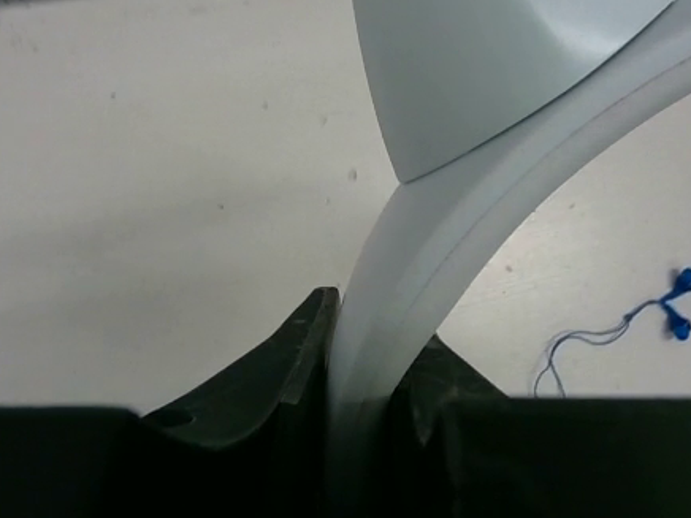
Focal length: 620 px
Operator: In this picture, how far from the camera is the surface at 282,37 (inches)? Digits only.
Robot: 18.1
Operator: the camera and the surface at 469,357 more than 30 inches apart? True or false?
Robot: false
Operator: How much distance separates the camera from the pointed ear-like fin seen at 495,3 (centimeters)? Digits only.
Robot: 7.8
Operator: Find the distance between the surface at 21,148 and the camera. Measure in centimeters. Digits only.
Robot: 43.5
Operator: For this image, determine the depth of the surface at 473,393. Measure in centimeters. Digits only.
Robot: 8.3
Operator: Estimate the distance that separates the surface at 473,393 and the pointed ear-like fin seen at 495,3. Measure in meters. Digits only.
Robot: 0.052
